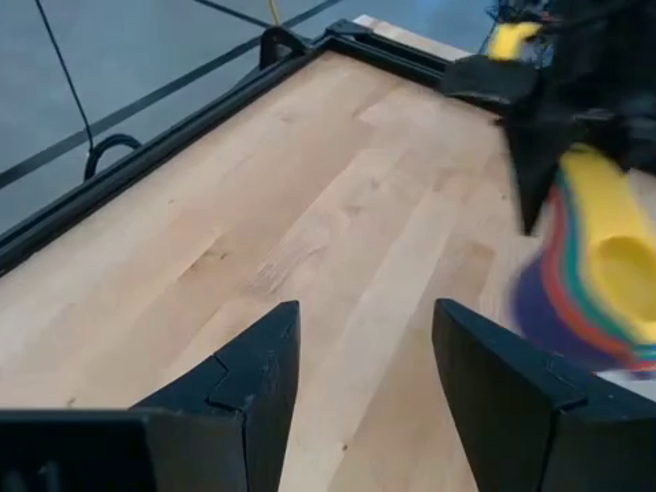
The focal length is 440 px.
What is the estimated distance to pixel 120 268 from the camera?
37.0cm

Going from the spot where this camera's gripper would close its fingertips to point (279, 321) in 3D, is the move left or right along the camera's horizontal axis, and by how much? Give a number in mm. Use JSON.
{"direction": "left", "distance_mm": 20}

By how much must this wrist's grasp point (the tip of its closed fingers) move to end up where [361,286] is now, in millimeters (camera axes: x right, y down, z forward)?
(20, 16, 287)

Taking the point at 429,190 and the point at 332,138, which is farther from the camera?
the point at 332,138

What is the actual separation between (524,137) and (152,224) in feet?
1.042

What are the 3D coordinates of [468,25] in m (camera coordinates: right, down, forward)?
(0.940, -1.481, 2.967)

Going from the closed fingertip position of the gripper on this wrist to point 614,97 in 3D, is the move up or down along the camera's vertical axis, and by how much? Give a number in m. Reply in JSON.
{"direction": "up", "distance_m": 0.102}

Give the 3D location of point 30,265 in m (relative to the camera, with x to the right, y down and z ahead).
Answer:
(-0.243, 0.016, 0.357)

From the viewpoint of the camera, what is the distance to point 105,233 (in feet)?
1.289

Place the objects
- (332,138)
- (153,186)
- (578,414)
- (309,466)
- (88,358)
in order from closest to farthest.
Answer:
(578,414), (309,466), (88,358), (153,186), (332,138)

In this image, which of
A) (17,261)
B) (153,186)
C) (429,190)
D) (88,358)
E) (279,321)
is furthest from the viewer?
(429,190)

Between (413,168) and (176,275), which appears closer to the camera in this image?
(176,275)

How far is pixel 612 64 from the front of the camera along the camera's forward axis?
0.237m

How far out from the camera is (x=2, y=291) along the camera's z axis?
33.7cm

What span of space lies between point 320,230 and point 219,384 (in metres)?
0.373

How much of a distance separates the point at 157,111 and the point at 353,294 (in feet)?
6.087

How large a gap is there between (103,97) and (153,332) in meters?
1.972

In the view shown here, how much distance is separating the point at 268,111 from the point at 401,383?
38.0 centimetres

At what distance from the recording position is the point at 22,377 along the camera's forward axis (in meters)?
0.296

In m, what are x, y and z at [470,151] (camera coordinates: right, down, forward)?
(0.185, -0.123, 0.574)

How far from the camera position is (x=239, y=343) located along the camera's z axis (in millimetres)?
81

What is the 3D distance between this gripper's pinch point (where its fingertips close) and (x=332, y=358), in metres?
0.243

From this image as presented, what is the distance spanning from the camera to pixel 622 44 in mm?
233

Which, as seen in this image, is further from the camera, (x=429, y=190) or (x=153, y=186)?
(x=429, y=190)

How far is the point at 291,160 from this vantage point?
19.85 inches

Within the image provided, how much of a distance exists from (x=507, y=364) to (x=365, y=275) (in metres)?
0.335

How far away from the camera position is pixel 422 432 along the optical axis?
0.313m
